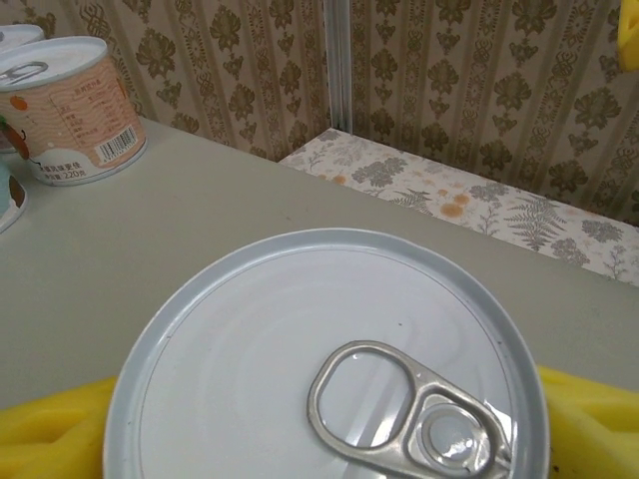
Of point (234, 327) and point (508, 71), the one nearer the lens is point (234, 327).
The distance between the camera and point (309, 352) comes out to 3 inches.
From the lens, point (26, 125) is about 8 inches away.
Point (324, 243) and point (309, 352) are 1 inch apart.
Measured in 3D, the distance from point (620, 253) to point (508, 71) is 15 inches.
In this image, the depth of point (620, 253) is roughly 24 inches.
Point (324, 243) sits 4 inches from the camera.
Point (223, 90) sits 28 inches from the camera.
